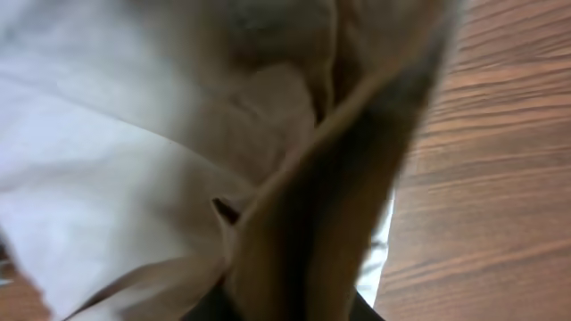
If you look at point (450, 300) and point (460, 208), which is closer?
point (460, 208)

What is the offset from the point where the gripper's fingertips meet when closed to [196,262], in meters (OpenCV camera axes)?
(-0.084, 0.062, 0.177)

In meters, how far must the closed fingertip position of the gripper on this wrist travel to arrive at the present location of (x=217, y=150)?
0.150

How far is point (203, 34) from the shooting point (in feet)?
0.640

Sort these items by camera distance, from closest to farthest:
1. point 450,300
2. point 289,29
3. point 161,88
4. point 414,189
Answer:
1. point 289,29
2. point 161,88
3. point 414,189
4. point 450,300

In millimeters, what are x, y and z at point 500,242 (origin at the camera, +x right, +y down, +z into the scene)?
(189, 71, 253)

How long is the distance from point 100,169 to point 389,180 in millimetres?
241

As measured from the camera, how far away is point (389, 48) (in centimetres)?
19.5

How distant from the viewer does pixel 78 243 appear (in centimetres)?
27.3

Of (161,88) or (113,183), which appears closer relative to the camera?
(161,88)

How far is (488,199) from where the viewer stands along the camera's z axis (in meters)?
0.237

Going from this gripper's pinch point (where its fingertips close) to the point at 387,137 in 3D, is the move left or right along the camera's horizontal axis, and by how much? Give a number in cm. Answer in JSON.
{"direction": "right", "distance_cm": 7.9}

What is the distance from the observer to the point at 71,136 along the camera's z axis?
231 millimetres

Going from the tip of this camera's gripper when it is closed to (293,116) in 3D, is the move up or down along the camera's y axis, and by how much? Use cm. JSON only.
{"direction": "up", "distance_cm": 6.7}

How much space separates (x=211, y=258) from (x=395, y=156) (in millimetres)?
187

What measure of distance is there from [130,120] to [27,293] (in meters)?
0.255

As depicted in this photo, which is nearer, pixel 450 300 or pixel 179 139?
pixel 179 139

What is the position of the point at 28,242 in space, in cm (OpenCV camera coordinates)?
(-24.5, 7.7, 27.2)

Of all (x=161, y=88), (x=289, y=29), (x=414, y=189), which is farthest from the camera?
(x=414, y=189)

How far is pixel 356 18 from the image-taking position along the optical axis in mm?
187

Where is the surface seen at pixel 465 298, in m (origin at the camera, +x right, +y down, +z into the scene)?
(0.175, 0.134, 0.281)

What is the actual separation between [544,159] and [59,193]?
40.0 centimetres

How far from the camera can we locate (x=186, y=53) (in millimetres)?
201

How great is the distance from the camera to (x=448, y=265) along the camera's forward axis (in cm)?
26.6

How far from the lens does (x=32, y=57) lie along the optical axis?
208 millimetres

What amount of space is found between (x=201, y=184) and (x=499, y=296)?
302 millimetres

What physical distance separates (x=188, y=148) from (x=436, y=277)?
25.5 cm
